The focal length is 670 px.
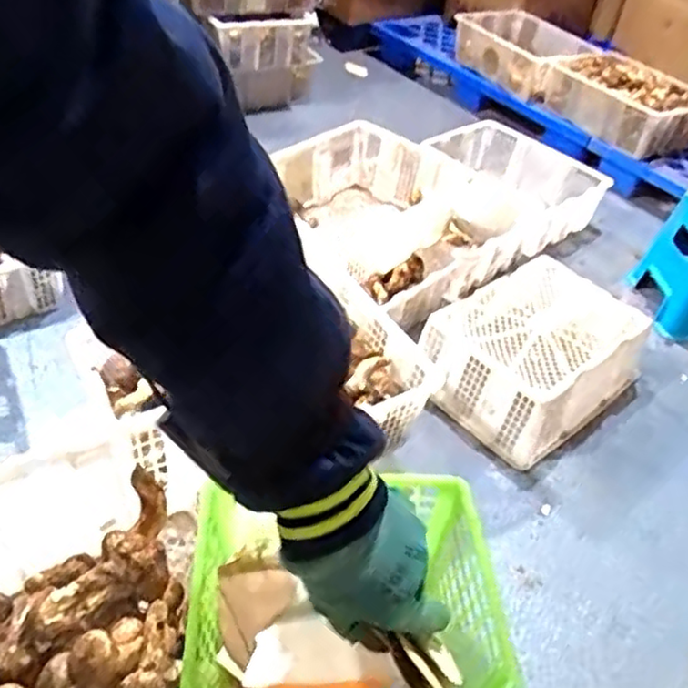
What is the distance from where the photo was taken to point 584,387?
135.7 cm

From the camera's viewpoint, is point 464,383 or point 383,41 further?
point 383,41

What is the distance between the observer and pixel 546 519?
1203mm

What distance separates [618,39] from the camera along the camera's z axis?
7.915 feet

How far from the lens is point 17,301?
1391 millimetres

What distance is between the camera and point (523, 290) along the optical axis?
1427 mm

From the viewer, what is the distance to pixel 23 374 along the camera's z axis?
131.4 cm

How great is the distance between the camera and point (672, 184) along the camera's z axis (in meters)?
1.892

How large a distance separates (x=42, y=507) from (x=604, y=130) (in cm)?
180.7

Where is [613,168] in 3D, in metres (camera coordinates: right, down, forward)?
(0.789, -0.512, 1.959)

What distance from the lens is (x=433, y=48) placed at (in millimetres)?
2410

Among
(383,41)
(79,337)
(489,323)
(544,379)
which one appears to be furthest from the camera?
(383,41)

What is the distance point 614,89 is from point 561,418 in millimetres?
1027

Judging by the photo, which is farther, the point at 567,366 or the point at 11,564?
the point at 567,366

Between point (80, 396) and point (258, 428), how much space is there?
108.1cm

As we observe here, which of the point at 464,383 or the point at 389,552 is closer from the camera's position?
the point at 389,552

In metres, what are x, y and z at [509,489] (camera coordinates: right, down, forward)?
(0.310, 0.272, 1.256)

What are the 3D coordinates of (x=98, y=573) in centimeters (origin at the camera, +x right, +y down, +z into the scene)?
(-23.7, 22.2, 64.8)

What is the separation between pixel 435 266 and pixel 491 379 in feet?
1.067

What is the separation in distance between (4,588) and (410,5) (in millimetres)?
2291

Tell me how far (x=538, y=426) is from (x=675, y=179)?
1090mm

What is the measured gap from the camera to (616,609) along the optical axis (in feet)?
3.577

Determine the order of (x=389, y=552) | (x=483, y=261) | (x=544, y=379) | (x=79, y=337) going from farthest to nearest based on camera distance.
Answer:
(x=483, y=261), (x=544, y=379), (x=79, y=337), (x=389, y=552)
